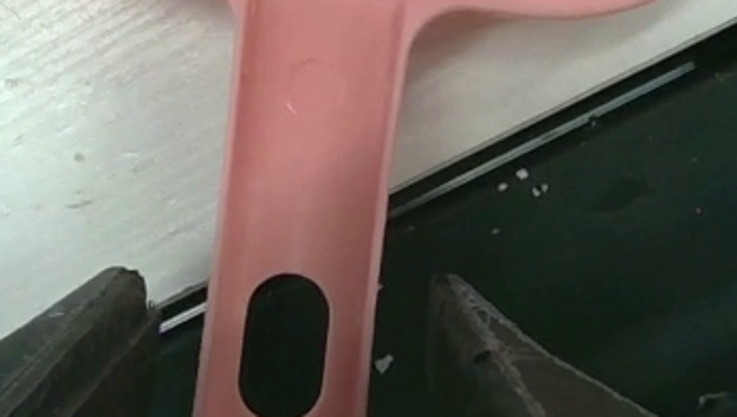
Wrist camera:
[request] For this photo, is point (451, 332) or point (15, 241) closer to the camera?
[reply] Point (451, 332)
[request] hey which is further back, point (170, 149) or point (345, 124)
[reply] Point (170, 149)
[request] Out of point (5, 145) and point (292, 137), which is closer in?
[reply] Point (292, 137)
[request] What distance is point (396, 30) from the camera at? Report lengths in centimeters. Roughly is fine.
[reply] 14 centimeters
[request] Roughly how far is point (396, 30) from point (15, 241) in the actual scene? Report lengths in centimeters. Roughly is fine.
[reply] 9 centimeters
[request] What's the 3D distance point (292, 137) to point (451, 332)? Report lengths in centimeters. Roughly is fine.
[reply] 4 centimeters
